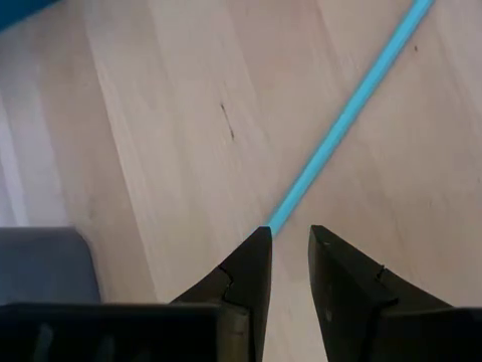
Query: Say how far the tool tip is from the blue pencil at <295, 194>. Answer in a sentence.
Result: From the fingertips, the distance to the blue pencil at <295, 194> comes to 6.0 cm.
